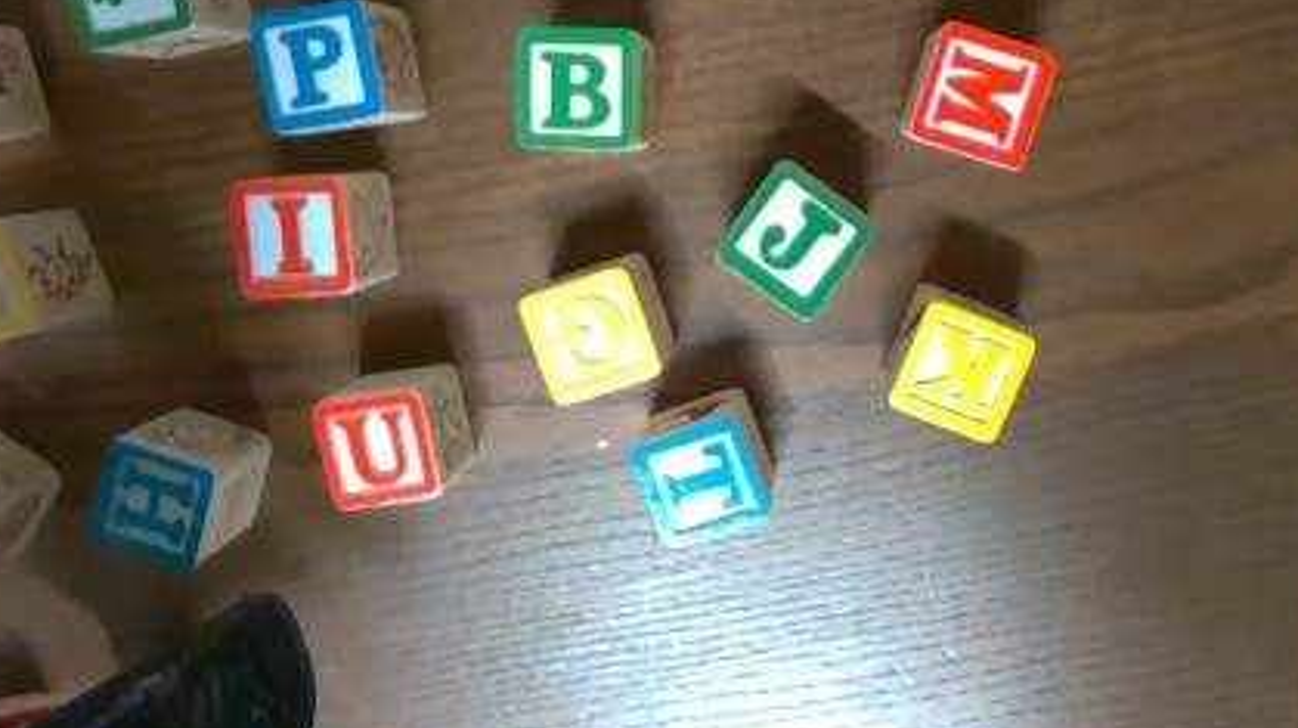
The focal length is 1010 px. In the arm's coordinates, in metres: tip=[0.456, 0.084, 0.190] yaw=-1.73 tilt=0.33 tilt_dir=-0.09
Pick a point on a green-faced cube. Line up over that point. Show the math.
Green-faced cube: at (797, 240)
Going straight down, the gripper lands at: (803, 335)
Error right in the image: about -0.002 m
Error up in the image: about 0.029 m
Image right, in the arm's axes = (cos(yaw), sin(yaw)) = (cos(-1.73), sin(-1.73)) = (-0.159, -0.987)
Image up, in the arm's axes = (-sin(yaw), cos(yaw)) = (0.987, -0.159)
Move = error right * image right + error up * image up = -0.002 * (-0.159, -0.987) + 0.029 * (0.987, -0.159) = (0.029, -0.003) m
Target = tip + move = (0.456, 0.084) + (0.029, -0.003) = (0.485, 0.081) m
Length of the move = sqrt(0.029^2 + (-0.003)^2) = 0.029 m
Lined up to begin with (within 0.02 m)? 0.029 >= 0.02, so no
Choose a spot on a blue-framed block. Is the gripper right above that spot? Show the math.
Blue-framed block: at (720, 432)
Going straight down, the gripper lands at: (803, 335)
Error right in the image: about -0.022 m
Error up in the image: about -0.022 m
Image right, in the arm's axes = (cos(yaw), sin(yaw)) = (cos(-1.73), sin(-1.73)) = (-0.159, -0.987)
Image up, in the arm's axes = (-sin(yaw), cos(yaw)) = (0.987, -0.159)
Move = error right * image right + error up * image up = -0.022 * (-0.159, -0.987) + (-0.022) * (0.987, -0.159) = (-0.018, 0.025) m
Target = tip + move = (0.456, 0.084) + (-0.018, 0.025) = (0.438, 0.109) m
Length of the move = sqrt((-0.018)^2 + 0.025^2) = 0.031 m
Lined up (within 0.02 m)? 0.031 >= 0.02, so no
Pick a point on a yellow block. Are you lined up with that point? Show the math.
Yellow block: at (968, 360)
Going straight down, the gripper lands at: (803, 335)
Error right in the image: about 0.043 m
Error up in the image: about -0.002 m
Image right, in the arm's axes = (cos(yaw), sin(yaw)) = (cos(-1.73), sin(-1.73)) = (-0.159, -0.987)
Image up, in the arm's axes = (-sin(yaw), cos(yaw)) = (0.987, -0.159)
Move = error right * image right + error up * image up = 0.043 * (-0.159, -0.987) + (-0.002) * (0.987, -0.159) = (-0.009, -0.042) m
Target = tip + move = (0.456, 0.084) + (-0.009, -0.042) = (0.447, 0.042) m
Length of the move = sqrt((-0.009)^2 + (-0.042)^2) = 0.043 m
Lined up (within 0.02 m)? 0.043 >= 0.02, so no
